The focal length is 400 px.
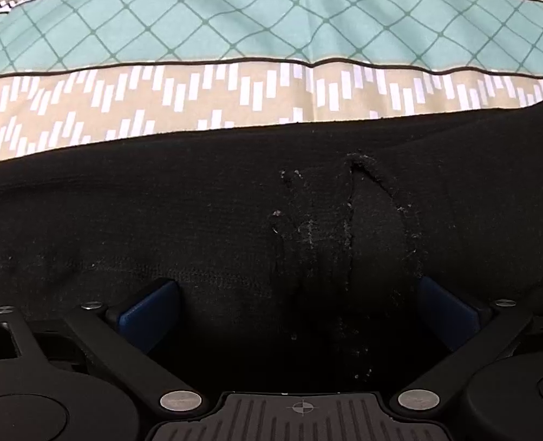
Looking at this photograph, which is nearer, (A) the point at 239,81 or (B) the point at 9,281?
(B) the point at 9,281

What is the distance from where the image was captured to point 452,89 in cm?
20.2

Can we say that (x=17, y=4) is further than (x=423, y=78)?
Yes

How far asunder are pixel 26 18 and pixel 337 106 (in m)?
0.235

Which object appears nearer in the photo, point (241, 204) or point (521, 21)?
point (241, 204)

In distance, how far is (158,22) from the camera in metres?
0.219

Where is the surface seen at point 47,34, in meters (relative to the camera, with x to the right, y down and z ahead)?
(-0.152, -0.119, 0.216)

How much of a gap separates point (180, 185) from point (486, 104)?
17.0 cm

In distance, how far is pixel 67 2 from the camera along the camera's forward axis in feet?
0.748

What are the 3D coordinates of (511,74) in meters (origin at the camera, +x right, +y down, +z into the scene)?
(0.146, -0.087, 0.202)

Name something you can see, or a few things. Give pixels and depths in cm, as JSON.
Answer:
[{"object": "black pants", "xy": [132, 230], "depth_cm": 16.3}, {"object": "bed", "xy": [197, 89], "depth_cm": 20.6}]

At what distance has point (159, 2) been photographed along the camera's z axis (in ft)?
0.729

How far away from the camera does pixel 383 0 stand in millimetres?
224

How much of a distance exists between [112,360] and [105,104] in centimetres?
16.7

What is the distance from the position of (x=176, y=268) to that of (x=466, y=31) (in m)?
0.220

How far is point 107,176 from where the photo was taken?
0.174m

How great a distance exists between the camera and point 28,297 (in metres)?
0.155

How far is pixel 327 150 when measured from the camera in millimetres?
177
